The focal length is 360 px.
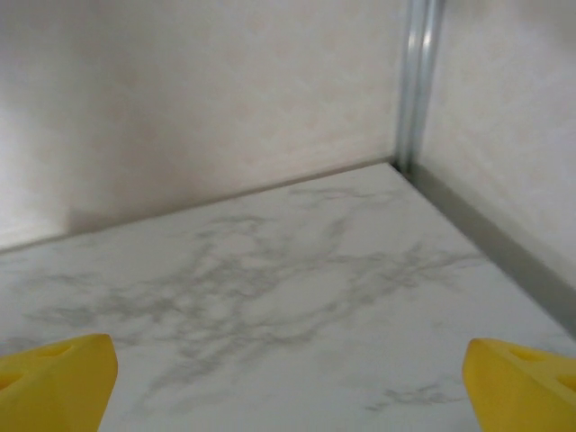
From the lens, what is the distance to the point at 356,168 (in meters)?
0.59

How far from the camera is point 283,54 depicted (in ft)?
1.46

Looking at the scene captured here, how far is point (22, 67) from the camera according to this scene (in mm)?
371

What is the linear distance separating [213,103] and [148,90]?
0.258ft

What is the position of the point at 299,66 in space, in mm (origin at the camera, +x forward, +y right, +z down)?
(462, 15, -200)

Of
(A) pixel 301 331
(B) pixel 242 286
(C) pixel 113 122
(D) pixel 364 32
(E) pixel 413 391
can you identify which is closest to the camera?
(E) pixel 413 391

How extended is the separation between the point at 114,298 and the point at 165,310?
68 millimetres

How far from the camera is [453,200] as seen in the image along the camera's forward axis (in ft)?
1.72

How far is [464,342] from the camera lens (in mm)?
328

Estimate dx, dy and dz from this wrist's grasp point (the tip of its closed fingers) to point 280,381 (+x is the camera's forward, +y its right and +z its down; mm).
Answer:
(221, -7, 108)

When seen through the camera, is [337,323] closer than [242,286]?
Yes

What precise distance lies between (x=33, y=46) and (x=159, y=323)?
0.32 m

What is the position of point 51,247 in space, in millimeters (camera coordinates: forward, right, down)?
(482, -324, 40)

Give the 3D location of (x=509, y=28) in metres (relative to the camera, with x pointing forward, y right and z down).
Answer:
(0.357, 0.226, -0.194)

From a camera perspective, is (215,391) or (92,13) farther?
(92,13)

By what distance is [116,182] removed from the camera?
0.48m

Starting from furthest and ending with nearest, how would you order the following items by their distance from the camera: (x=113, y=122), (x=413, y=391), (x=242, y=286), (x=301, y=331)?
(x=113, y=122)
(x=242, y=286)
(x=301, y=331)
(x=413, y=391)

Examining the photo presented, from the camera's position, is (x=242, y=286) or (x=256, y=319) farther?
(x=242, y=286)

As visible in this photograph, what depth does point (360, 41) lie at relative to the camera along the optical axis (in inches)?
18.38

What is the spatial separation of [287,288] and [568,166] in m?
0.30

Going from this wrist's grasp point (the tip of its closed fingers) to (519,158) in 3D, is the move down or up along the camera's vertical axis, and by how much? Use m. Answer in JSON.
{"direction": "up", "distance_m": 0.103}

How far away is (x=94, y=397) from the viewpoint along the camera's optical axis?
86mm

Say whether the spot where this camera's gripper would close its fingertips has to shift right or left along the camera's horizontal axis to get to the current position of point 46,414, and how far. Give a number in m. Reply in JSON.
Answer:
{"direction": "left", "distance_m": 0.049}

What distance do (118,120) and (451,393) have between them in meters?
0.46

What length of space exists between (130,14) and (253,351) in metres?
0.37

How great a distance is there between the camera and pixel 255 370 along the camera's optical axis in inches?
12.73

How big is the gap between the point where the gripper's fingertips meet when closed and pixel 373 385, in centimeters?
24.8
